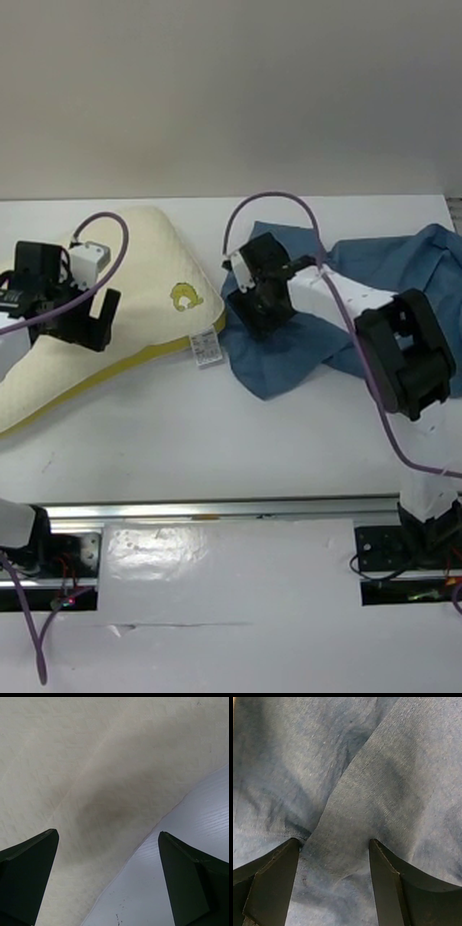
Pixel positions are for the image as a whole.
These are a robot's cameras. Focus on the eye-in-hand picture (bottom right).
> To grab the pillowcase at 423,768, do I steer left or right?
I'm going with right.
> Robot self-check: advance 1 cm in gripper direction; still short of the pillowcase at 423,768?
Yep
